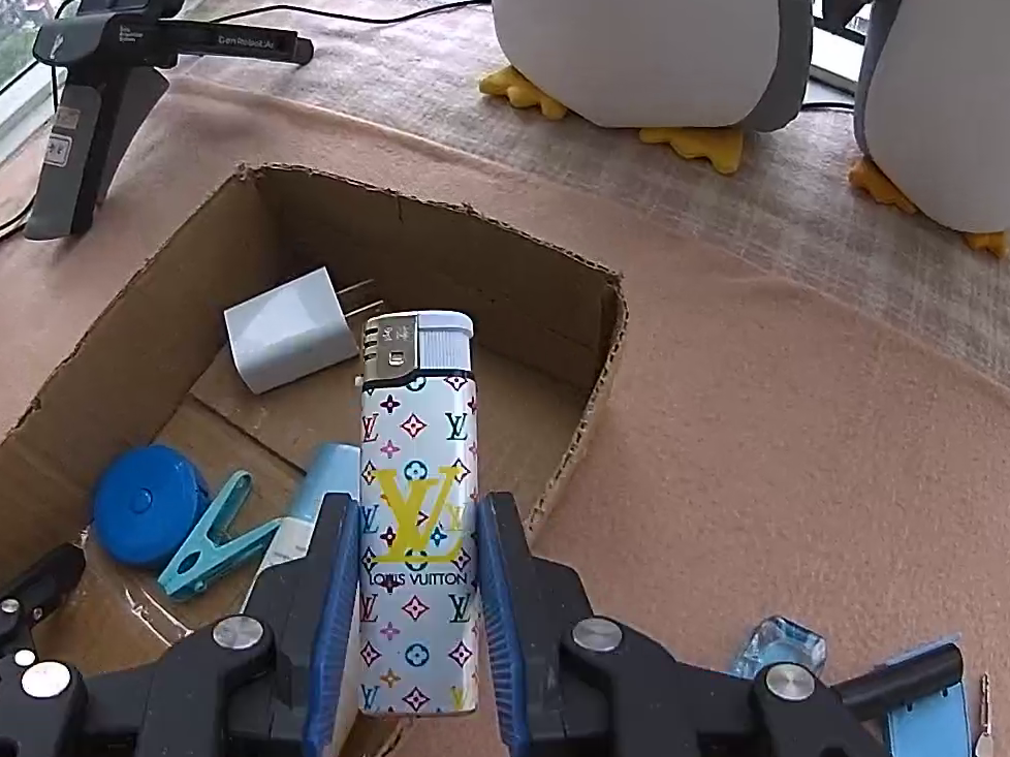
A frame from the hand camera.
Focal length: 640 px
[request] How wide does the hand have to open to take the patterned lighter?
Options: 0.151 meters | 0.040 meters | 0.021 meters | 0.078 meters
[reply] 0.021 meters
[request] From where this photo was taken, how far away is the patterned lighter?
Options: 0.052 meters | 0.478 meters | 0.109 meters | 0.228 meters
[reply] 0.109 meters
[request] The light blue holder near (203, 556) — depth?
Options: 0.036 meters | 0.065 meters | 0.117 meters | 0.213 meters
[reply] 0.213 meters
